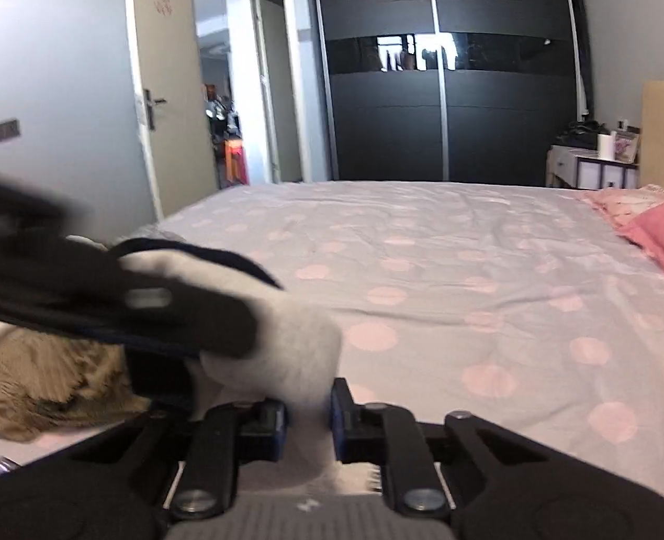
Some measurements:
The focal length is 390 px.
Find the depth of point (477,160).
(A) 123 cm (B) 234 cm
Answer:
B
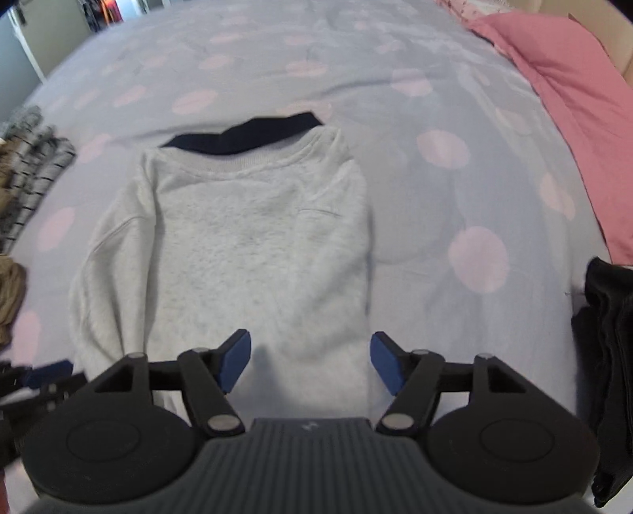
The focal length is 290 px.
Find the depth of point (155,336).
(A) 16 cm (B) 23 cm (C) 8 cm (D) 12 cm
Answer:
B
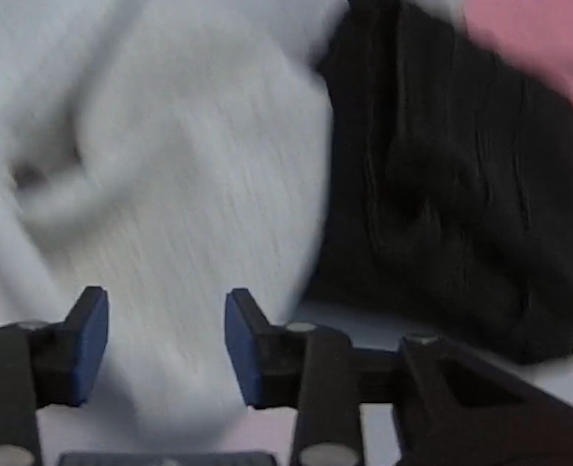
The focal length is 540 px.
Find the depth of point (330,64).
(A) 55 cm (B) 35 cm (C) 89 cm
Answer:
B
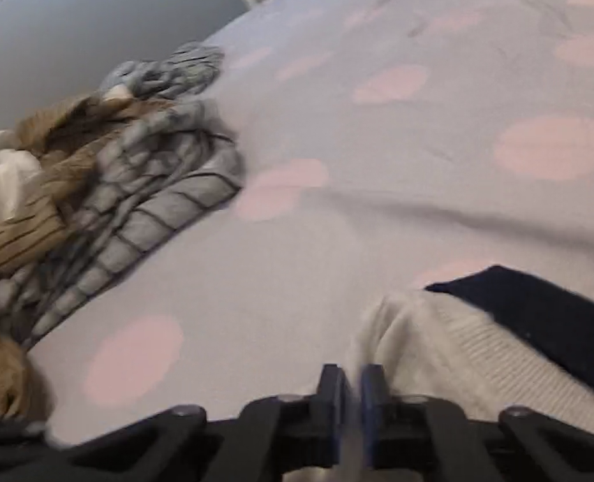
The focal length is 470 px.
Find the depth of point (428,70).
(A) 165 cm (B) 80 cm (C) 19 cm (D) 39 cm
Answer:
D
